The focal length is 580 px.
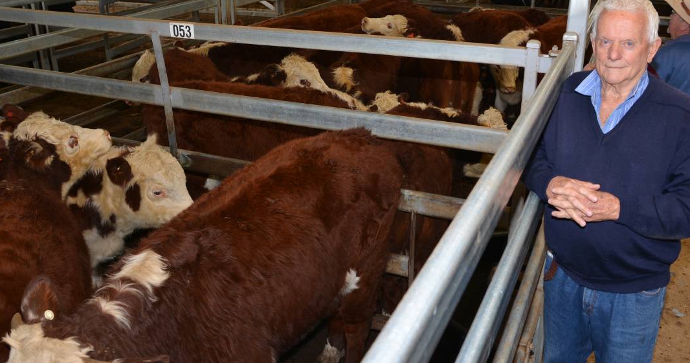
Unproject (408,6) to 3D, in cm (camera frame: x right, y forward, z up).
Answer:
(85, 780, 233)

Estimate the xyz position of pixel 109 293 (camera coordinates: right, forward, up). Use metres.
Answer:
(-0.87, 2.15, -0.41)

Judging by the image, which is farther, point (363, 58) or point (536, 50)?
point (363, 58)

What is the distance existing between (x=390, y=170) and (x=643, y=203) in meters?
1.47

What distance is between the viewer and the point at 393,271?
354cm

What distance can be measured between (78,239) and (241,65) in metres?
3.42

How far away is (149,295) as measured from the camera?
85.3 inches

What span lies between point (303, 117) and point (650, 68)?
6.84ft

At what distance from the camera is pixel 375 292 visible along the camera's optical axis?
3.28 metres

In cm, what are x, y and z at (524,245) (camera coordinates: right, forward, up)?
(52, 168, -18)

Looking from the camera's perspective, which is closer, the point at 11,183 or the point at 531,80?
the point at 531,80

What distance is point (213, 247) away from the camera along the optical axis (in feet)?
7.77

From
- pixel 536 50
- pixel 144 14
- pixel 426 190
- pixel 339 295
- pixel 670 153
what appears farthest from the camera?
pixel 144 14

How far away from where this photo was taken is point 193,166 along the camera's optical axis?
382 cm

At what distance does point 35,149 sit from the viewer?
3510 millimetres

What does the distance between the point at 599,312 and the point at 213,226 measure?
157cm

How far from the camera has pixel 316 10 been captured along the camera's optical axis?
305 inches

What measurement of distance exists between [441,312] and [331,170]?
1.94 m

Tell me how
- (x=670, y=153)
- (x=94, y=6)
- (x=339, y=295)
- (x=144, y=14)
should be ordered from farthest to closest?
1. (x=94, y=6)
2. (x=144, y=14)
3. (x=339, y=295)
4. (x=670, y=153)

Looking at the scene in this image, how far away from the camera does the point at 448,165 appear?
4.08 m

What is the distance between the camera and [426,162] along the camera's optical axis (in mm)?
3821

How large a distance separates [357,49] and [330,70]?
109 inches

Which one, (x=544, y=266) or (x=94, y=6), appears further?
(x=94, y=6)
